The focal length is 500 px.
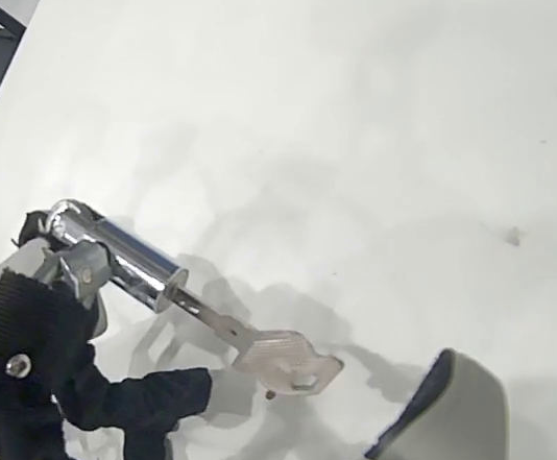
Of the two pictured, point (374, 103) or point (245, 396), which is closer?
point (245, 396)

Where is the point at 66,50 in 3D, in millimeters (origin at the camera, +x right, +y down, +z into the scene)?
(-213, -188, 509)

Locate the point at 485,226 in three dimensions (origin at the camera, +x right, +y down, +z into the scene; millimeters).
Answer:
(96, 0, 281)

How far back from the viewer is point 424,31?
33.5cm

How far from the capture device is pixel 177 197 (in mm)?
374

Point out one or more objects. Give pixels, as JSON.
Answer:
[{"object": "chrome cylinder", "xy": [127, 264]}, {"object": "silver key", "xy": [286, 357]}]

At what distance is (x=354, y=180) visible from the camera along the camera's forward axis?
1.049ft

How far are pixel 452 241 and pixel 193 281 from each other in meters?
0.153

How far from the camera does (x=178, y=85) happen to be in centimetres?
41.5

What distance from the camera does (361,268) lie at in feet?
0.978

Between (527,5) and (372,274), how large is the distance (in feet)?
0.509

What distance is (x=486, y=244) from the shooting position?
27.7 centimetres

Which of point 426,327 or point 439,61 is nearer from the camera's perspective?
point 426,327

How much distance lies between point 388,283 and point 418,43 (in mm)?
140

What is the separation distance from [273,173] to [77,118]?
228 millimetres

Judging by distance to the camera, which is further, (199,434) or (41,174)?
(41,174)

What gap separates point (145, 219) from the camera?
1.247ft

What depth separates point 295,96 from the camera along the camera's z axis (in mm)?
360
